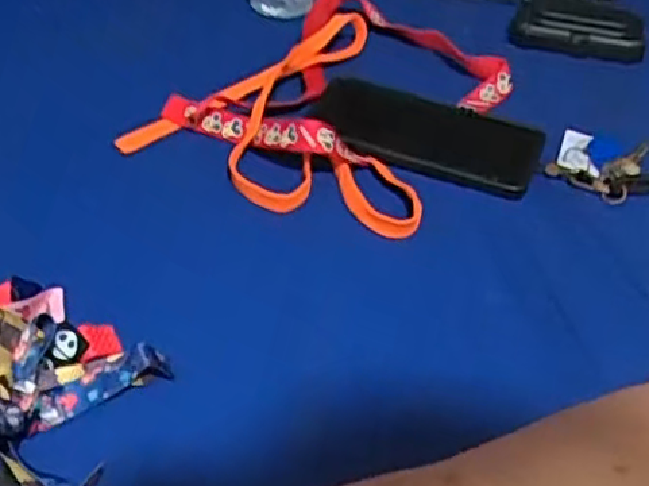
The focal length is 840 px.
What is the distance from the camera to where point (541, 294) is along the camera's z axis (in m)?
0.513

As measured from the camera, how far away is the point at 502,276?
0.523 m

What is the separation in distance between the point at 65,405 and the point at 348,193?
9.06 inches

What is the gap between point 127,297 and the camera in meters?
0.624

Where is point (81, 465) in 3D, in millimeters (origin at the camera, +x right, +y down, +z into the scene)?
(-117, 107, 400)

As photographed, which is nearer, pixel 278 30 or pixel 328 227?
pixel 328 227

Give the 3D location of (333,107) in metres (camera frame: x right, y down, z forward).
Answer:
(0.007, -0.107, 0.662)

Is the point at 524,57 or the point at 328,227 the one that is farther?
the point at 524,57

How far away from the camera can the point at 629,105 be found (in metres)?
0.805

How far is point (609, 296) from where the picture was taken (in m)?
0.517

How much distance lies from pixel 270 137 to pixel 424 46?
8.27 inches

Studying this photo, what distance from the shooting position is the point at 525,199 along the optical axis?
1.863 feet

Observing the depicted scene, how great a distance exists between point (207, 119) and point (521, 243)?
239 mm

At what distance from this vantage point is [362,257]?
0.548 m

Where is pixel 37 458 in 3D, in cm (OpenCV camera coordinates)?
(-14.0, 10.5, 40.2)

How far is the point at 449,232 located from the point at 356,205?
6.3cm

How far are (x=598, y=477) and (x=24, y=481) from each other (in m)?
0.246

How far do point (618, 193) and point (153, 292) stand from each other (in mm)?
337

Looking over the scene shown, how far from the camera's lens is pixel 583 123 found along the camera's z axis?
853mm

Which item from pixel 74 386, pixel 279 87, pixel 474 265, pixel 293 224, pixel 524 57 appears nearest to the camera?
pixel 74 386

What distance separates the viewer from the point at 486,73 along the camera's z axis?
26.98 inches

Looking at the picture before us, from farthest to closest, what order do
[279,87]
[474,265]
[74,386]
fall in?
[279,87], [474,265], [74,386]

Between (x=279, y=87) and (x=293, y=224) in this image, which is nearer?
(x=293, y=224)
